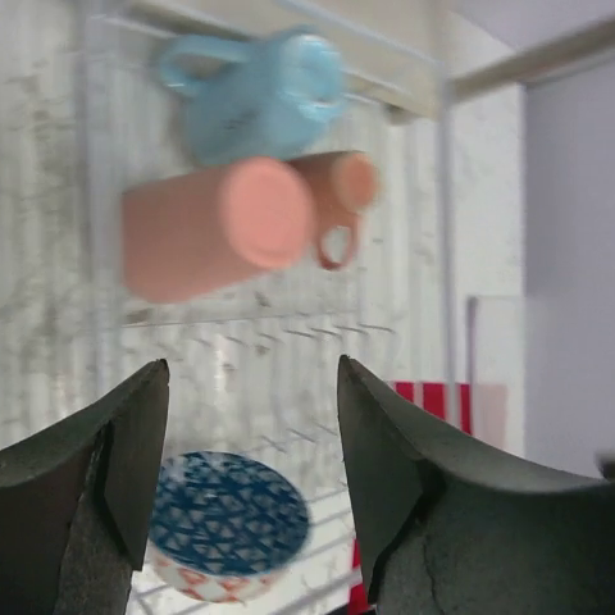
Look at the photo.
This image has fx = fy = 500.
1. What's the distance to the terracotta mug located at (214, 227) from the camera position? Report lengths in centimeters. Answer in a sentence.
Relative to the camera, the terracotta mug located at (214, 227) sits at a depth of 25.4 cm.
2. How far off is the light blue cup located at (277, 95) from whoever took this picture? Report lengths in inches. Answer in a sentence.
From the lens, the light blue cup located at (277, 95) is about 12.0 in away.
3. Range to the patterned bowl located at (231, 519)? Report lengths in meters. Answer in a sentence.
Along the camera's viewing axis, the patterned bowl located at (231, 519) is 0.351 m out.
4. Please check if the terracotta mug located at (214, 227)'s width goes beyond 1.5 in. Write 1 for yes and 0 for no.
1
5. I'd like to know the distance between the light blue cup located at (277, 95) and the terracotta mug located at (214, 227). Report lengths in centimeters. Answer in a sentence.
The actual distance between the light blue cup located at (277, 95) and the terracotta mug located at (214, 227) is close to 10.8 cm.
